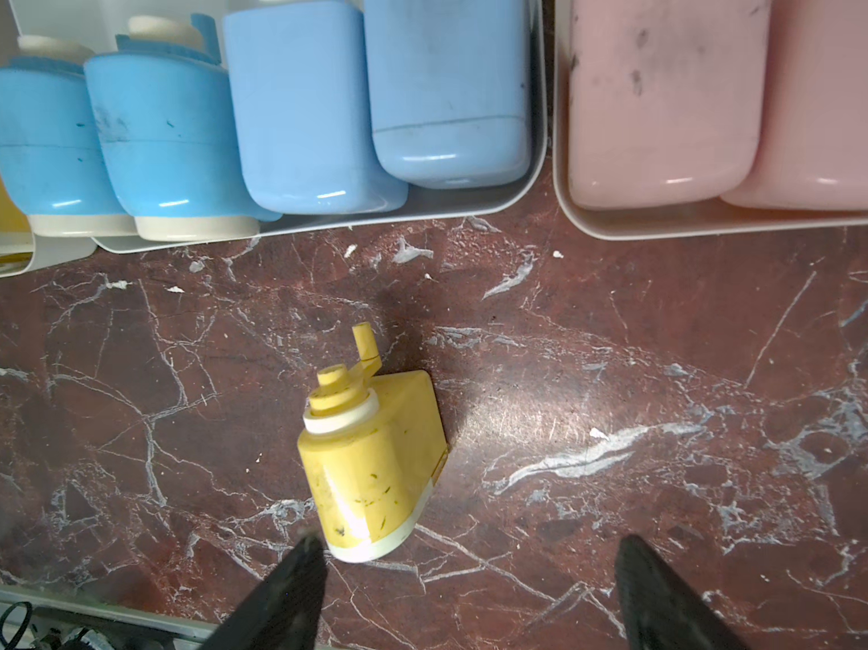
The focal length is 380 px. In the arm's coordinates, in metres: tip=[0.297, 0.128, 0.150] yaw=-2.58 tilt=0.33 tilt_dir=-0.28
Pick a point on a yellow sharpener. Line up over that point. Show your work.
Yellow sharpener: at (372, 442)
Spot straight below the gripper: (523, 374)
Offset right in the picture ≈ -0.061 m
Offset up in the picture ≈ -0.012 m
Picture right, in the arm's axes = (cos(yaw), sin(yaw)) = (cos(-2.58), sin(-2.58)) = (-0.846, -0.533)
Picture up, in the arm's axes = (-sin(yaw), cos(yaw)) = (0.533, -0.846)
Move = offset right × picture right + offset up × picture up = -0.061 × (-0.846, -0.533) + (-0.012) × (0.533, -0.846) = (0.045, 0.043) m
Target = tip + move = (0.297, 0.128) + (0.045, 0.043) = (0.342, 0.171) m
Distance to move = √(0.045² + 0.043²) = 0.062 m
Lined up before moving (within 0.02 m)? 0.062 ≥ 0.02, so no
